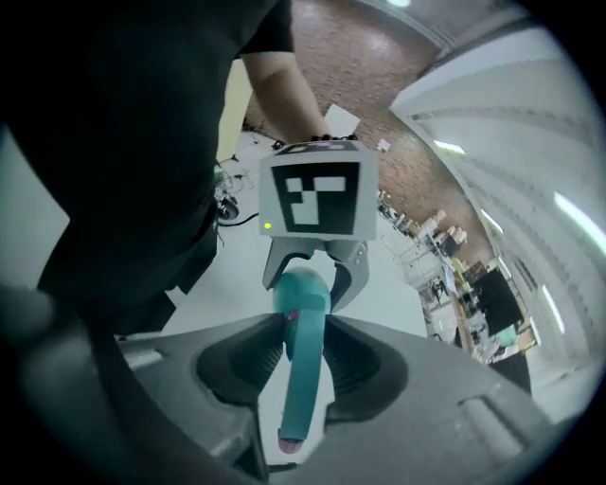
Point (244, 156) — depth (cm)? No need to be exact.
236 centimeters

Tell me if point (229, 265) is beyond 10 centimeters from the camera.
Yes

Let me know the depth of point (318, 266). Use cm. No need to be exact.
41 centimeters

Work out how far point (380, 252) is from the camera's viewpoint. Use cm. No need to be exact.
231 centimeters

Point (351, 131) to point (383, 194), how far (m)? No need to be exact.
2.23 meters

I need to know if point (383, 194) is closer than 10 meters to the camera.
Yes

